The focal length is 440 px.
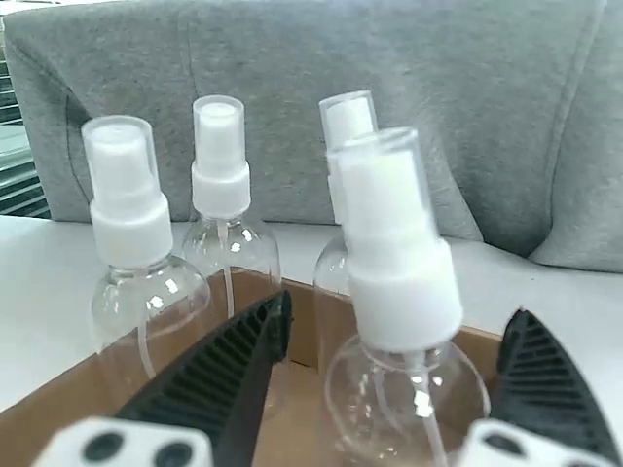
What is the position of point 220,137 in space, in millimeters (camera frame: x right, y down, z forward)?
(-36, -35, 160)

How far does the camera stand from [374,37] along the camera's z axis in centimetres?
29.2

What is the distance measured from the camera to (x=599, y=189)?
29.8 cm

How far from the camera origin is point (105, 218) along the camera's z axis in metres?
0.138

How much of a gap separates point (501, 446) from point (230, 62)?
30.2 cm

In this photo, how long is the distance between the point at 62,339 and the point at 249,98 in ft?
0.759

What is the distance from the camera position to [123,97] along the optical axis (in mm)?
343

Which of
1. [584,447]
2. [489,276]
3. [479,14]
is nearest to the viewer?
[584,447]

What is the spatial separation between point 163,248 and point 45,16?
0.874 feet

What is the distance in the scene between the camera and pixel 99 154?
0.405 feet

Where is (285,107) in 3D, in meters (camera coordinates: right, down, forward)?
(-0.025, -0.097, 0.335)

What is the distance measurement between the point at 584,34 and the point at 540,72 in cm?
3.7

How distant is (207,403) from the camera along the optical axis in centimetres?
8.8

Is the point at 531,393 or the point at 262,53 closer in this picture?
the point at 531,393

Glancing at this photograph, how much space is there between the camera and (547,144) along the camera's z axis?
299 millimetres

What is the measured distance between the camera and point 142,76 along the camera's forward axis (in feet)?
1.058

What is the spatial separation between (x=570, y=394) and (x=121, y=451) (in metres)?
0.082

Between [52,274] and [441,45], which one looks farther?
[52,274]

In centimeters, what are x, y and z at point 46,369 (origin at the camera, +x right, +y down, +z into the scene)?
(-19.0, 9.5, 30.7)

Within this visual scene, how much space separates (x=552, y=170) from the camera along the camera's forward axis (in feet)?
1.021

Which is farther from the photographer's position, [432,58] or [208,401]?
[432,58]

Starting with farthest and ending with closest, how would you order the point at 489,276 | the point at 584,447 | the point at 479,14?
the point at 489,276, the point at 479,14, the point at 584,447
